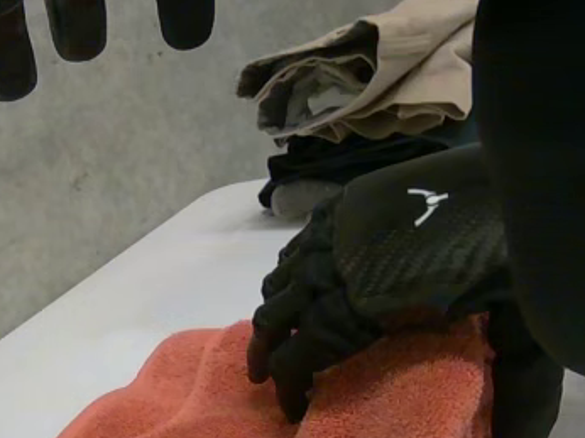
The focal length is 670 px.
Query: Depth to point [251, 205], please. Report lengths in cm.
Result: 84.3 centimetres
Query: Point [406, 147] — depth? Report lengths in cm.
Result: 60.0 centimetres
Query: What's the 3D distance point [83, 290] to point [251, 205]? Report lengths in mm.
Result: 234 millimetres
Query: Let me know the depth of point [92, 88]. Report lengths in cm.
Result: 83.6 centimetres
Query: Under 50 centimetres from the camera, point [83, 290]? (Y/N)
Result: N
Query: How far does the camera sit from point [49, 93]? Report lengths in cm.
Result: 77.9 centimetres
